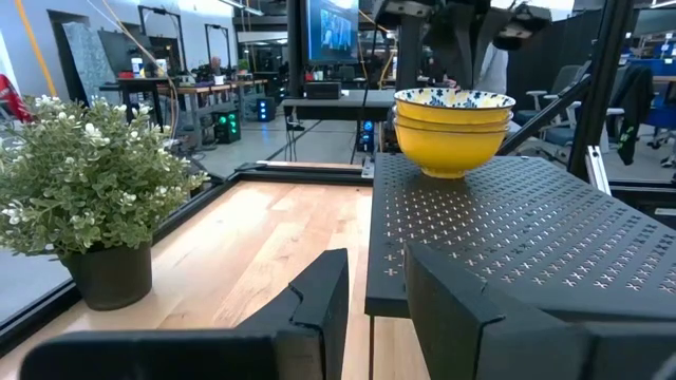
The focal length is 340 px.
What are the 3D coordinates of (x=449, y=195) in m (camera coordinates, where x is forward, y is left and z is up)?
(0.318, -0.101, -0.002)

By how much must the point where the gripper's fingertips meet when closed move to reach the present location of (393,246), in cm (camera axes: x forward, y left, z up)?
(11.8, -2.5, -1.6)

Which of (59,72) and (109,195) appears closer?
(109,195)

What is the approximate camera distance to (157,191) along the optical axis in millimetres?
329

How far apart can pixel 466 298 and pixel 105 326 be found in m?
0.414

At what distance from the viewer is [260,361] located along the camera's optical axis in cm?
3.4

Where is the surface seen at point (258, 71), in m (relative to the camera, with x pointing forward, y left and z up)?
(4.321, 1.048, 1.549)

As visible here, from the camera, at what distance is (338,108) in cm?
117.8

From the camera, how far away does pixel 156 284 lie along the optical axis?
16.77 inches

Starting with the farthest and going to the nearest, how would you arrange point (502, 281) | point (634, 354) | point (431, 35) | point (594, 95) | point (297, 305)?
point (594, 95)
point (431, 35)
point (502, 281)
point (297, 305)
point (634, 354)

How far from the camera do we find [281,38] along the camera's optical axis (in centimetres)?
425.9

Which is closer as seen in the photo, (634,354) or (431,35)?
(634,354)

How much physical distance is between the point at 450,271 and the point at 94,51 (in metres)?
4.146

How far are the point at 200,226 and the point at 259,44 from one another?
419.0 cm

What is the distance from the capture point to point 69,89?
128.96 inches

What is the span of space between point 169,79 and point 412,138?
3.563m

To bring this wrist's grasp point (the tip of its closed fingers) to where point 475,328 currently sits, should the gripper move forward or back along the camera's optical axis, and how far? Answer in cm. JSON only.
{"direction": "back", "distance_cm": 5.1}

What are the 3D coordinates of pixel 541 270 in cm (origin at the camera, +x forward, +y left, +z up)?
(20.0, -11.8, -4.6)

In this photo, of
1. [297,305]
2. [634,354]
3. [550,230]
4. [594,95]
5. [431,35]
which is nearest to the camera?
[634,354]

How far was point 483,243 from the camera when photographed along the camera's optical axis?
0.232 metres

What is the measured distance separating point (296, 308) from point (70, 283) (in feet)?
1.490

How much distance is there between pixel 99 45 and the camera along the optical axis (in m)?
3.234

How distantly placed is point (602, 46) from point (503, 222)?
23.00 inches

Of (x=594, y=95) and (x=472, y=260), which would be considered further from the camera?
(x=594, y=95)

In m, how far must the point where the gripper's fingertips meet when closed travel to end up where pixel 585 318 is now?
0.132

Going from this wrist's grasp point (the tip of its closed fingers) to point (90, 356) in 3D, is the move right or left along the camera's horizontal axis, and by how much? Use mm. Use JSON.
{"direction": "left", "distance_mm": 35}

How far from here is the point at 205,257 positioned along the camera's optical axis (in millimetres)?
487
